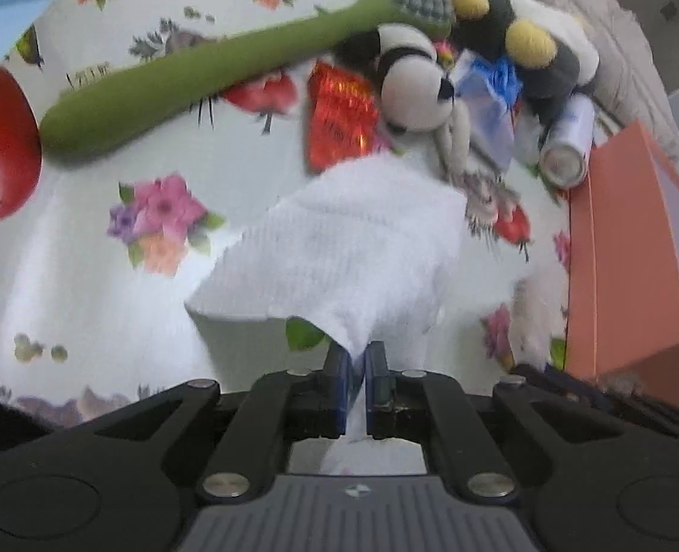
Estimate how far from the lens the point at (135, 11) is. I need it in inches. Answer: I'd say 9.5 inches.
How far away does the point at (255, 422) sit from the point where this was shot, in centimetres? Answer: Maybe 8.0 centimetres.
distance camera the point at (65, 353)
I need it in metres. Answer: Roughly 0.169 metres from the viewpoint.
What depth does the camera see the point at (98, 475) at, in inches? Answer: Approximately 2.3 inches.
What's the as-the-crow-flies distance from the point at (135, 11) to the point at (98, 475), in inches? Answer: approx 11.6 inches
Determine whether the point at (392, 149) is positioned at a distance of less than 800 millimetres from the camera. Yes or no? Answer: yes
